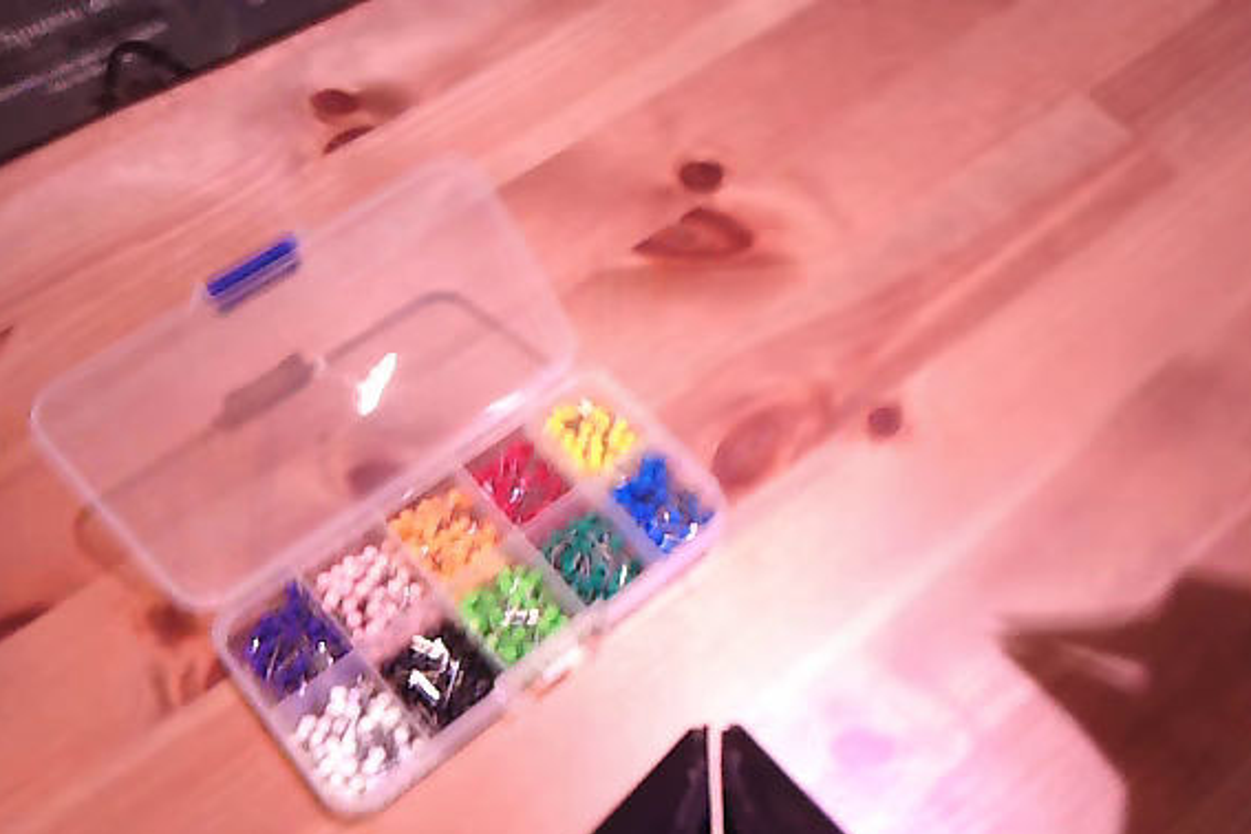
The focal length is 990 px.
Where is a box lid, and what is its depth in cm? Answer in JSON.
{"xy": [241, 431], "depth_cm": 29.3}
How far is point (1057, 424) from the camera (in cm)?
30.4
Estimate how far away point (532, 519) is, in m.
0.27
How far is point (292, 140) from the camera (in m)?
0.34
